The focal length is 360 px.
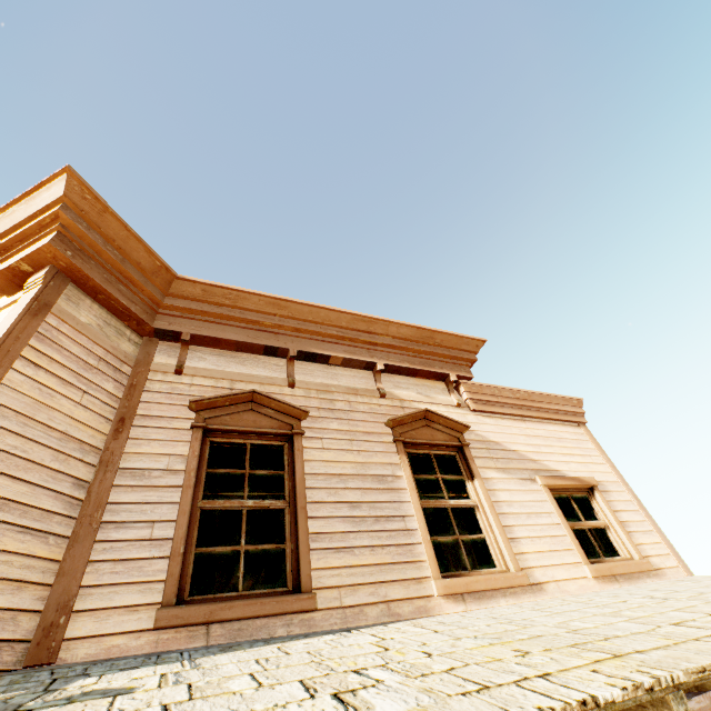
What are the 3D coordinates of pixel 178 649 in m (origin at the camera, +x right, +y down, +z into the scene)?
(-1.33, 2.20, 2.66)

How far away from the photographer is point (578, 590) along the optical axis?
429 centimetres

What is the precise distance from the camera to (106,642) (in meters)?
2.56

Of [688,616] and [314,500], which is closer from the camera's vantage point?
[688,616]

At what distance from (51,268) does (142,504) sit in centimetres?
260

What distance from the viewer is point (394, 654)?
2.10 metres

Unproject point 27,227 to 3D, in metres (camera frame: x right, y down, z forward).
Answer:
(-3.44, -1.34, 3.72)

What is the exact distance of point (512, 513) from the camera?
4750 mm

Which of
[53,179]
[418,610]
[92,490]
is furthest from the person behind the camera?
[53,179]

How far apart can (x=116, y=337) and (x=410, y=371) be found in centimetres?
414

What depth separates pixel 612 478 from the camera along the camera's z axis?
6.09 meters

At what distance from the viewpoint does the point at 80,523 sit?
9.70 feet

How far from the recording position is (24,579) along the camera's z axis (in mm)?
2529

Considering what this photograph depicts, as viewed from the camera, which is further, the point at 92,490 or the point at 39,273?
the point at 39,273

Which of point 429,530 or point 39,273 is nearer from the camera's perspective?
point 39,273

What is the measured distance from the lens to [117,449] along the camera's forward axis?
11.4 feet

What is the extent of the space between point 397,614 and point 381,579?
0.32 metres

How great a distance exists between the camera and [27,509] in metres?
2.70

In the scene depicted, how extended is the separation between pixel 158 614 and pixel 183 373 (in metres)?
2.49

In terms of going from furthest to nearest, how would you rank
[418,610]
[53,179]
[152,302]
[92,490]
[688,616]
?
[152,302]
[53,179]
[418,610]
[92,490]
[688,616]

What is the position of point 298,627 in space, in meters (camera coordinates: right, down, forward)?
(-0.49, 2.32, 3.04)

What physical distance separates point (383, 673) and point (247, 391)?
320 centimetres

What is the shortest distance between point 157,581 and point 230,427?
156 centimetres
